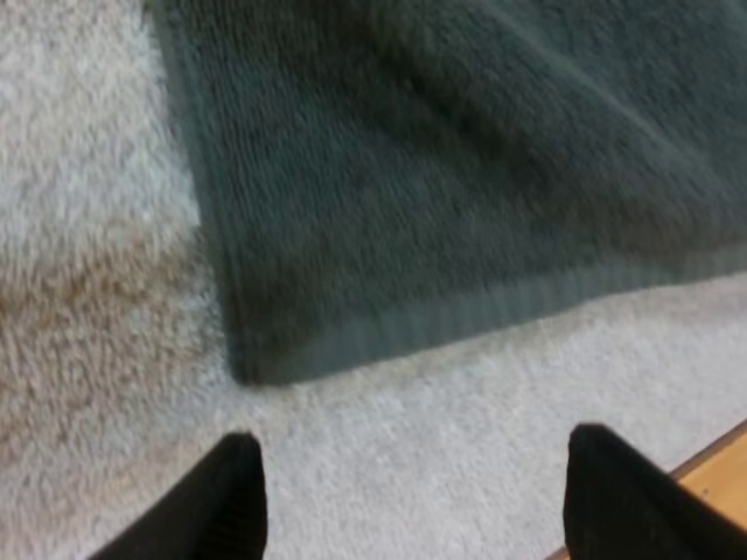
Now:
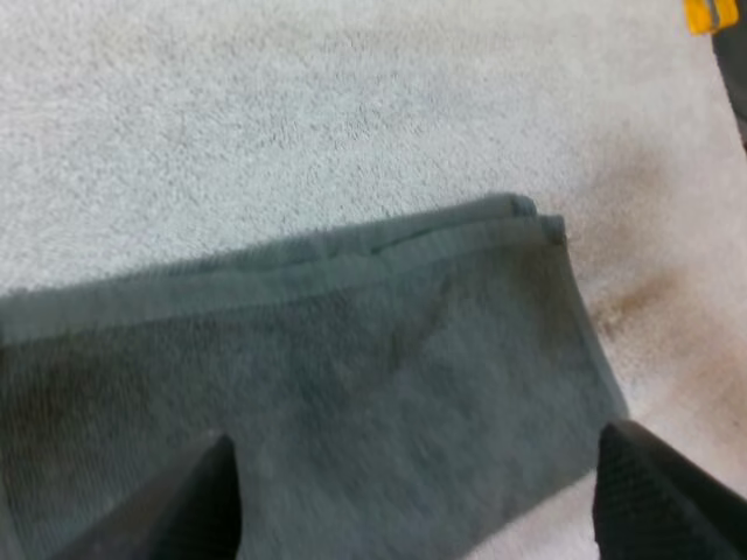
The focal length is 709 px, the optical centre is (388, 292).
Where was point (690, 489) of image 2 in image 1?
on the gripper
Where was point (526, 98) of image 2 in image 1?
out of view
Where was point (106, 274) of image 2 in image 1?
out of view
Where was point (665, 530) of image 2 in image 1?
on the gripper
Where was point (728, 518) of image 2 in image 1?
on the gripper
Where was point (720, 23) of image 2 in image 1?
out of view
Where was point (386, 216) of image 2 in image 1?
out of view
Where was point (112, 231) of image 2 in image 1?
out of view
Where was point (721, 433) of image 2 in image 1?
out of view
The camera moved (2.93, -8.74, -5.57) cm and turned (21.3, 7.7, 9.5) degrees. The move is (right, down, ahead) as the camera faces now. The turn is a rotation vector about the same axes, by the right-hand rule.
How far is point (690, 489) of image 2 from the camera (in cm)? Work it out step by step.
Match in image 1: it moves with the camera, so can't triangulate
Depth: about 8.1 cm
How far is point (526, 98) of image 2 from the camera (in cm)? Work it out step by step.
Match in image 1: out of view, so can't triangulate
Depth: about 39.1 cm
